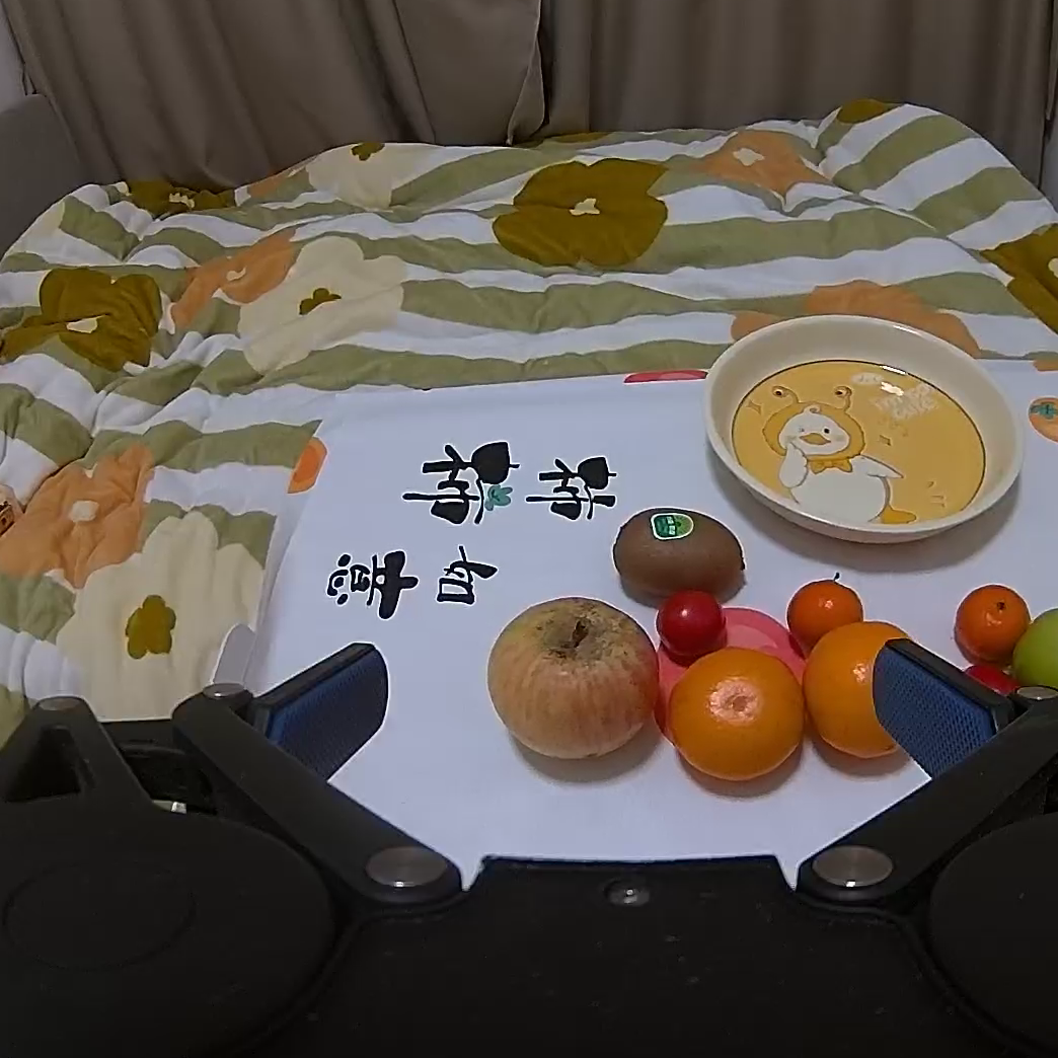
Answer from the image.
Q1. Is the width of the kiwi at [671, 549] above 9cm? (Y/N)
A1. N

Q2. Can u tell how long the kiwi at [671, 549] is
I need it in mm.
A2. 64mm

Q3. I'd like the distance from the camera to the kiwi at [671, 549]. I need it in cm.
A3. 37.0cm

